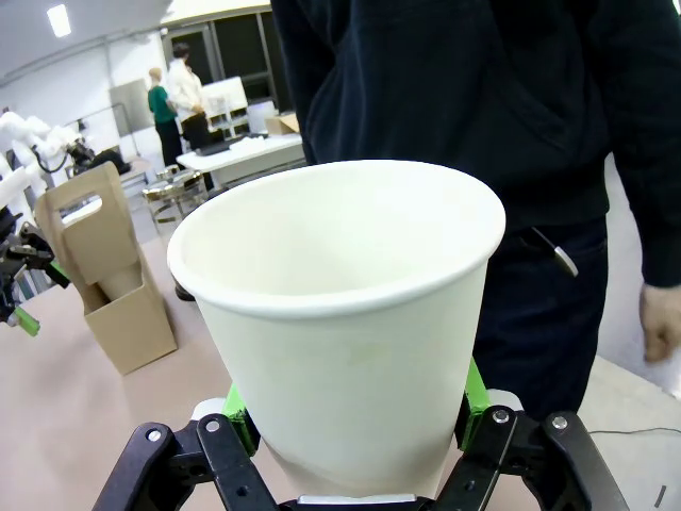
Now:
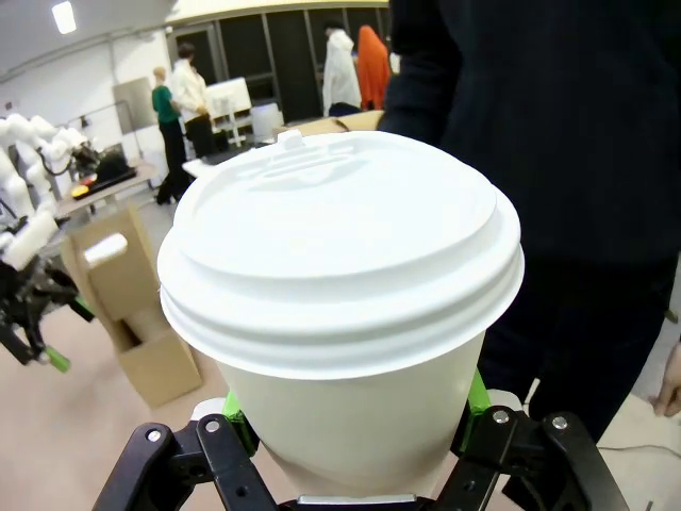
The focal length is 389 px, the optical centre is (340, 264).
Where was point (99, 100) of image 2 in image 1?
[96, 103]
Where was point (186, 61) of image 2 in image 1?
[181, 60]
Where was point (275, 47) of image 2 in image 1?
[270, 46]
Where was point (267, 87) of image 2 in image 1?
[263, 86]
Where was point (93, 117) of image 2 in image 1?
[90, 120]
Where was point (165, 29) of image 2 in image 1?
[160, 31]
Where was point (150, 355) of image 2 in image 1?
[120, 313]
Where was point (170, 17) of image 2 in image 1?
[165, 19]
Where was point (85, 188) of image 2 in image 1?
hidden
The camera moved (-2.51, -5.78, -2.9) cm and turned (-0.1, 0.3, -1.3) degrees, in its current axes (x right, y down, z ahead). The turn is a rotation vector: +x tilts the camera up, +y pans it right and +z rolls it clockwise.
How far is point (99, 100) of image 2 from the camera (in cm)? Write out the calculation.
In image 1: (96, 103)
Lens distortion: too large to triangulate
Depth: about 474.3 cm
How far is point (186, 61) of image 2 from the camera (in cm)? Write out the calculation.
In image 1: (181, 60)
Lens distortion: too large to triangulate
Depth: about 357.0 cm
